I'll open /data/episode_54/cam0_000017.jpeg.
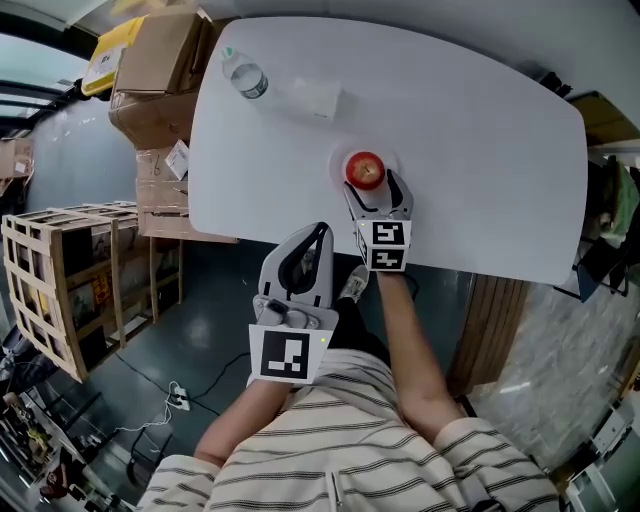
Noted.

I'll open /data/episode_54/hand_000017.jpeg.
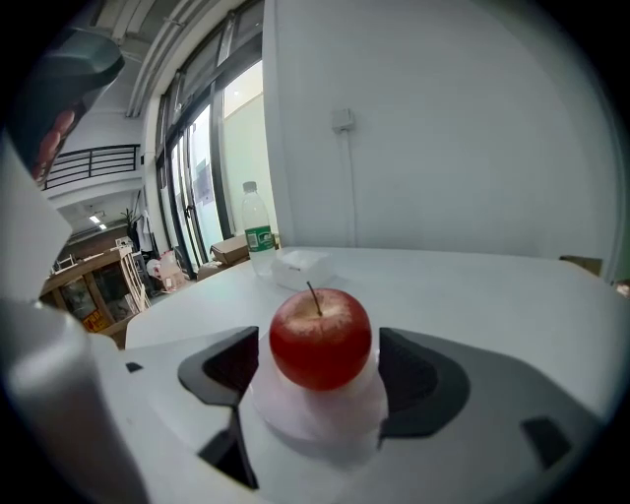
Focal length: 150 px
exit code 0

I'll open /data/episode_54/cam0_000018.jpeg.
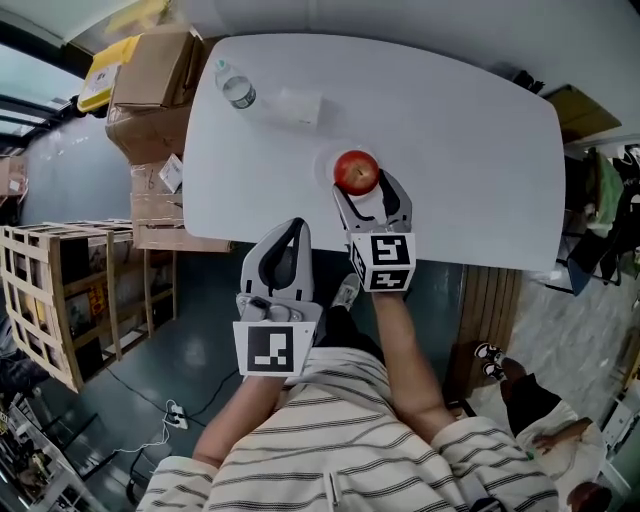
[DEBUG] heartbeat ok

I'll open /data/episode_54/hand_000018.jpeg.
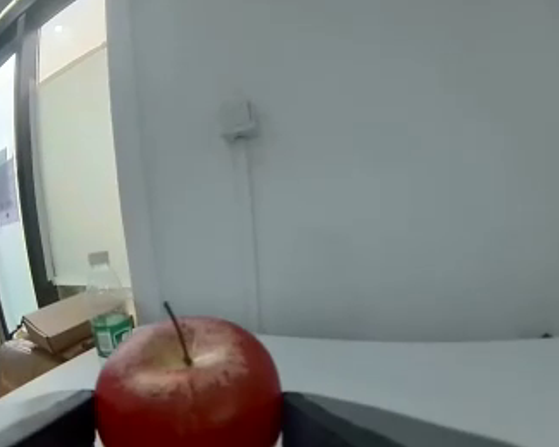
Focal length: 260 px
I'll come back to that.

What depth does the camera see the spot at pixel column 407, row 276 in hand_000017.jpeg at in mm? The depth is 275 mm.
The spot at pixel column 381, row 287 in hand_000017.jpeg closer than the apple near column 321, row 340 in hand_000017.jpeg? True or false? False.
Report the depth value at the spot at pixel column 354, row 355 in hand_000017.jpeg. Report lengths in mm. Roughly 66 mm from the viewpoint.
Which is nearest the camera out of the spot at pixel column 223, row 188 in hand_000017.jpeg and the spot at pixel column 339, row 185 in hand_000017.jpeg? It looks like the spot at pixel column 339, row 185 in hand_000017.jpeg is nearer.
